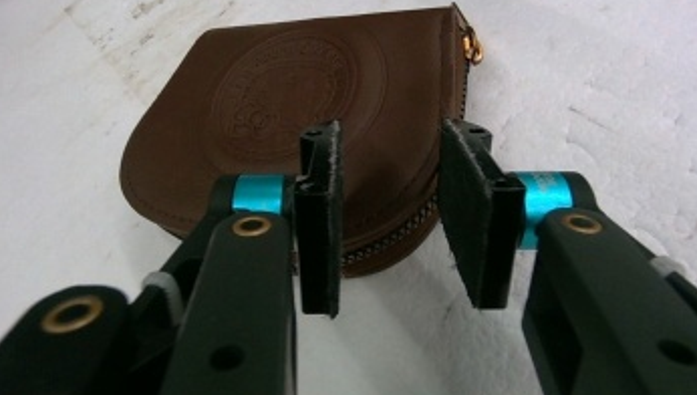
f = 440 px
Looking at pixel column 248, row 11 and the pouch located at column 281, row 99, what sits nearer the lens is the pouch located at column 281, row 99.
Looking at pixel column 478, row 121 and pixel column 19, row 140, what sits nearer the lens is pixel column 478, row 121.
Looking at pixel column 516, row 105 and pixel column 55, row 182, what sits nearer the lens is pixel column 516, row 105.
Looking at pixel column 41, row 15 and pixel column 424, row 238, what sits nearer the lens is pixel column 424, row 238.
